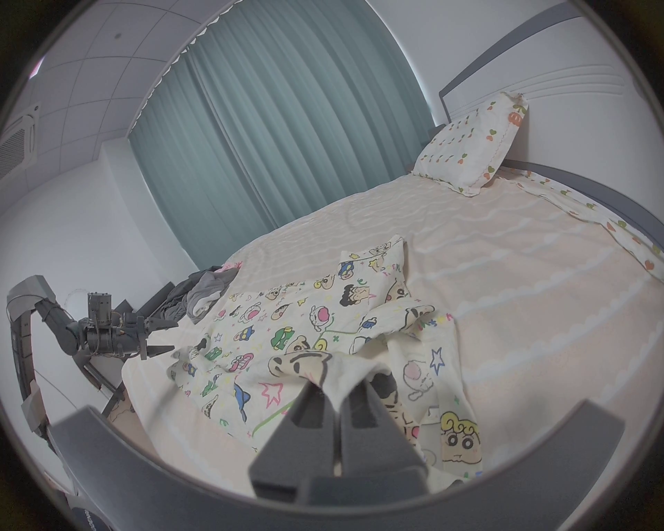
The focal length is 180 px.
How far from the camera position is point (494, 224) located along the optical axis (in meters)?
0.27

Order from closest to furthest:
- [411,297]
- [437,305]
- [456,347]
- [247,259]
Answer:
[456,347], [437,305], [411,297], [247,259]

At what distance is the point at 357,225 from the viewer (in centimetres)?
61.0

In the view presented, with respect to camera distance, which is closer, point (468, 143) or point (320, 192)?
point (468, 143)

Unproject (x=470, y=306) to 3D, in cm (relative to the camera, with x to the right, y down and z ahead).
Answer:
(16.6, 4.8, 17.8)

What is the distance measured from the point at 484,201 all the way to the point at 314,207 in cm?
143.2

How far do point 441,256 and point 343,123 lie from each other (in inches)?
57.39

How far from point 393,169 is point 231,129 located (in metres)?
1.55

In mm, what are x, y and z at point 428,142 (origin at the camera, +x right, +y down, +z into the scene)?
(733, -931, 1084)

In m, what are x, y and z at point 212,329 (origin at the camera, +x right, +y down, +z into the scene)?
(-0.306, 0.162, 0.393)

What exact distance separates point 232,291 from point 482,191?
89.7 centimetres

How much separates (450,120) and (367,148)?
0.67m

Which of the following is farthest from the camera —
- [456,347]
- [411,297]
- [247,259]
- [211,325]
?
[247,259]

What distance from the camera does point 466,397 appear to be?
0.355ft

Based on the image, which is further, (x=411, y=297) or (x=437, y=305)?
(x=411, y=297)

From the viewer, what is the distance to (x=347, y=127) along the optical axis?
1212 mm

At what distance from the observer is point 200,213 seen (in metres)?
1.81

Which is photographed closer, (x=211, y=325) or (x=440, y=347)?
(x=440, y=347)

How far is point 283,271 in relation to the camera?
21.65 inches

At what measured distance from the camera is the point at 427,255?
0.29 metres

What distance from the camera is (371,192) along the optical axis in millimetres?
1051

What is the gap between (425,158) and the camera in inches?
30.80

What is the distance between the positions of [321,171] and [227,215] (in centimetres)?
115.5
